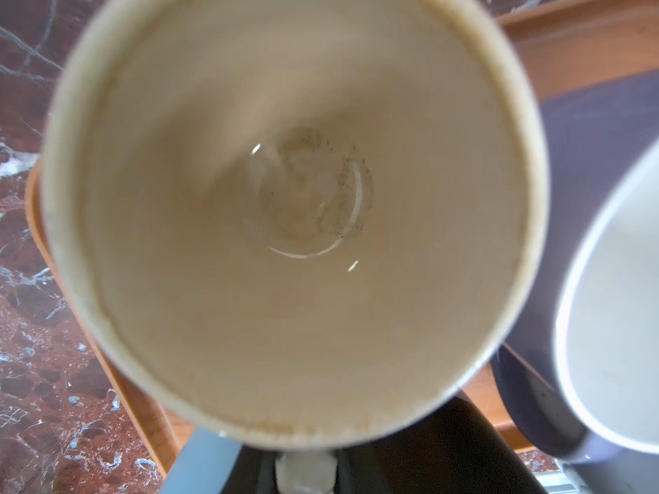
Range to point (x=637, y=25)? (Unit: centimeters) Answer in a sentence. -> The estimated depth of point (x=637, y=25) from the camera is 12.9 centimeters.
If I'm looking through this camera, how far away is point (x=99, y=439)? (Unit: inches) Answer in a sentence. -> The z-distance from the camera to point (x=99, y=439) is 6.8 inches.
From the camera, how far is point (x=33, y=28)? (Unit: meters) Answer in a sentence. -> The depth of point (x=33, y=28) is 0.106 meters.
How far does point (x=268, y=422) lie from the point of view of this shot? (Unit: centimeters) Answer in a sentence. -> Measured from the camera, point (x=268, y=422) is 5.7 centimeters away.
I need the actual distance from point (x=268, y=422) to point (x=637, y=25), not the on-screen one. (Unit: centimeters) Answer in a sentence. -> From point (x=268, y=422) to point (x=637, y=25) it is 19.9 centimeters.
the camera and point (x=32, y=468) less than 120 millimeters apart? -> Nope.
